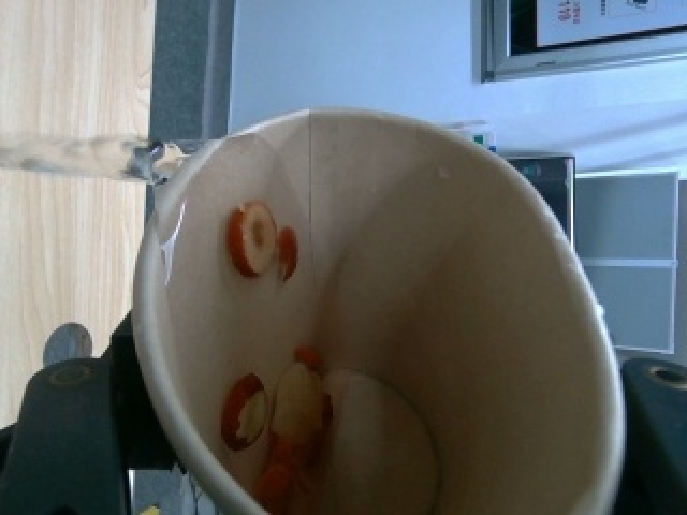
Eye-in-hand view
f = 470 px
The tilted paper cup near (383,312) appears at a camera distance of 133 millimeters.
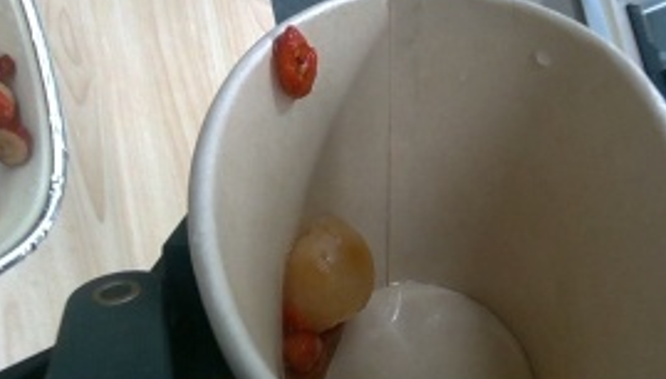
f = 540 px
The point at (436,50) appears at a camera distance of 109 millimeters.
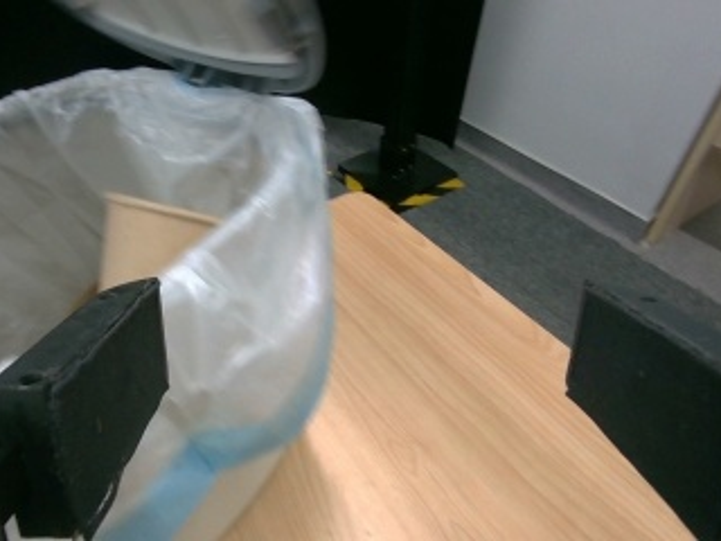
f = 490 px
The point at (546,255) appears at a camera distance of 1430 millimeters.
